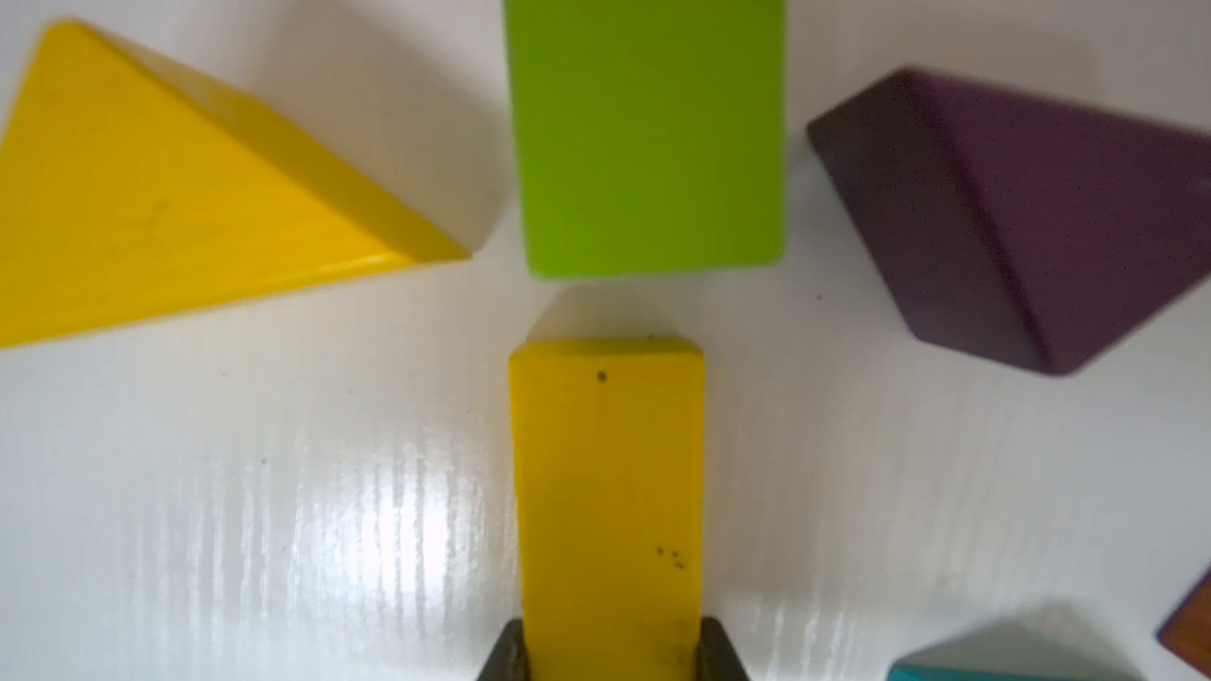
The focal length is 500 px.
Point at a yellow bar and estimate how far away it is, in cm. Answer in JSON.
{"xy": [608, 401], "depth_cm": 7.6}
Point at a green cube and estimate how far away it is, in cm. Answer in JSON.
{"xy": [643, 48], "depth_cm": 5.7}
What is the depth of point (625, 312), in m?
0.092
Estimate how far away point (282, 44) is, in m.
0.079
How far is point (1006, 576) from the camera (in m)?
0.107
